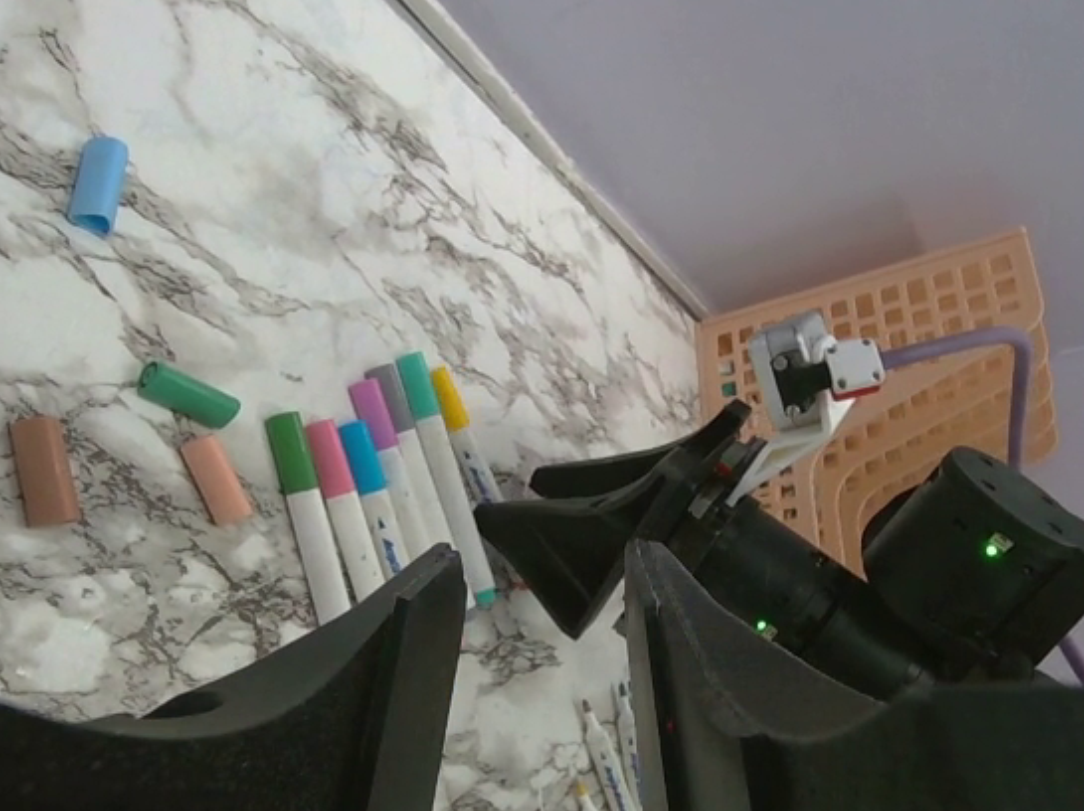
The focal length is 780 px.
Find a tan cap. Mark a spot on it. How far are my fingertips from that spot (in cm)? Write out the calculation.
Where the fingertips would meet: at (542, 559), depth ≈ 14.9 cm
Tan cap: at (48, 491), depth ≈ 21.4 cm
Ahead = object depth − fingertip depth = 21.4 − 14.9 = 6.5 cm
Right of the fingertips ≈ -14.0 cm
Down from the fingertips ≈ -1.0 cm
Distance = √(ahead² + right² + down²) = √(6.5² + (-14.0)² + (-1.0)²) = 15.5 cm
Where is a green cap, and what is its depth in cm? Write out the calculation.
Pixel: (287, 440)
Edge pixels: (280, 413), (301, 490)
Apparent span = √((301 − 280)² + (490 − 413)²) = 80 px
Real span ≈ 3.0 cm
Distance = focal length × real span ÷ apparent span = 780 × 3.0 ÷ 80 = 29.2 cm
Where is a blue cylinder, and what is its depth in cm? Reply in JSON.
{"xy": [102, 167], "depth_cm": 24.5}
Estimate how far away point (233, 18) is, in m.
0.315
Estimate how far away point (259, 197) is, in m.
0.310
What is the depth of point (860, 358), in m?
0.287
